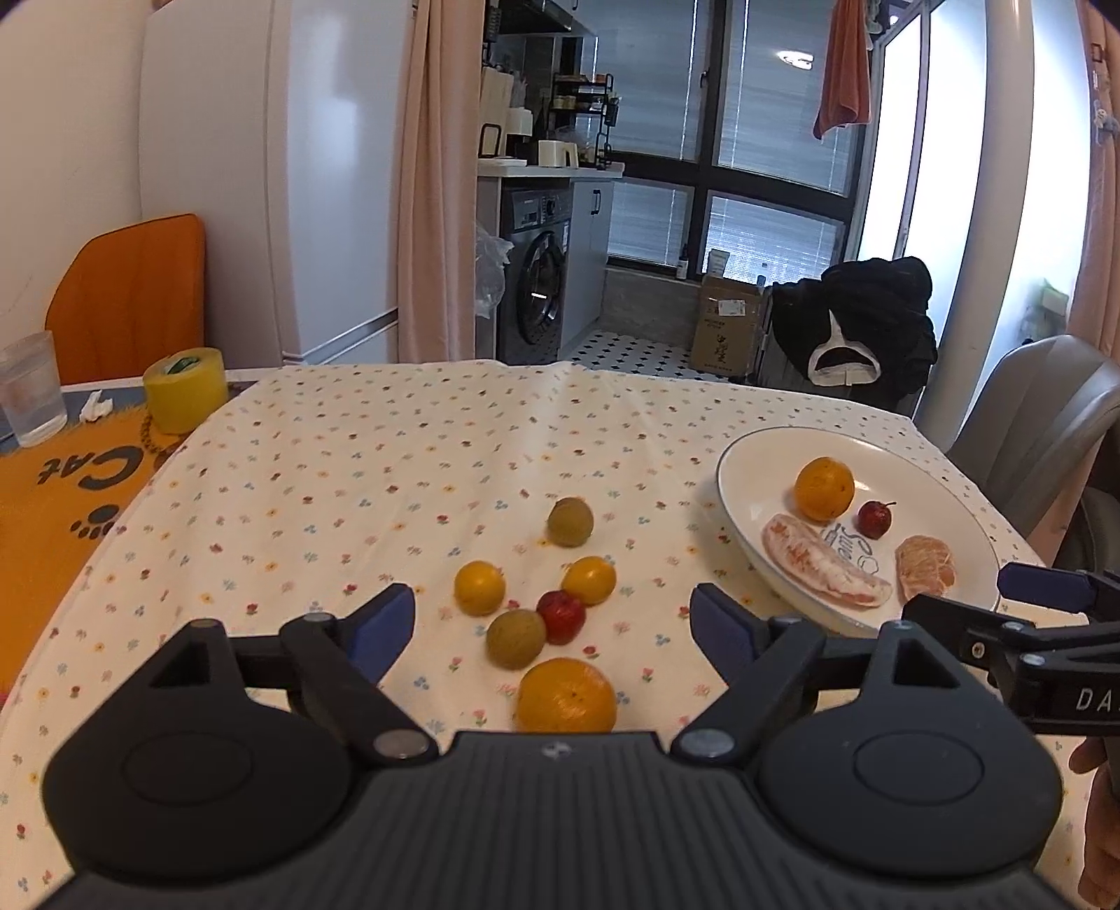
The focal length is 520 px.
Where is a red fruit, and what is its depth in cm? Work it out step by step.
Pixel: (562, 617)
Opposite edges: (554, 591), (572, 640)
Size in the image = sqrt((572 - 554)**2 + (640 - 591)**2) = 52 px
True size ~ 2.4 cm
Distance = focal length * true size / size in the image = 520 * 2.4 / 52 = 24.0 cm
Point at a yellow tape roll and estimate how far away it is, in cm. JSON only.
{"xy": [186, 389], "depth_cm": 35.0}
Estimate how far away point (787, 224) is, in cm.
229.8
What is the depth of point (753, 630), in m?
0.102
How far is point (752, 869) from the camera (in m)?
0.037
